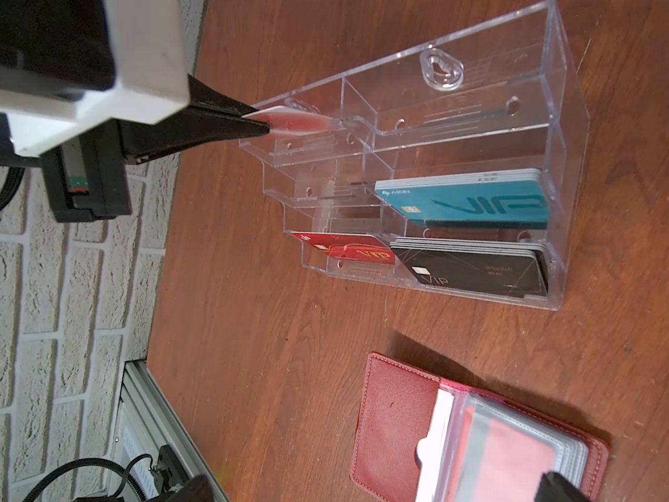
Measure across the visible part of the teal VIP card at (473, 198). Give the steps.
Actual span ≈ 8.7 cm
Endpoints: (380, 198), (545, 198)
Apparent span = 545 − 380 = 165 px
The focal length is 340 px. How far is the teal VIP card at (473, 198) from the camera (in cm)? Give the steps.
Depth = focal length × actual span / apparent span = 340 × 8.7 / 165 = 17.9 cm
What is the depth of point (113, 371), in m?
0.652
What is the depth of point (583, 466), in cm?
18.5
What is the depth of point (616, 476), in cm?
18.4
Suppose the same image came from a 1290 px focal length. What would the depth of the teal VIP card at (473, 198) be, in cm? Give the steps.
Depth = focal length × actual span / apparent span = 1290 × 8.7 / 165 = 68.0 cm
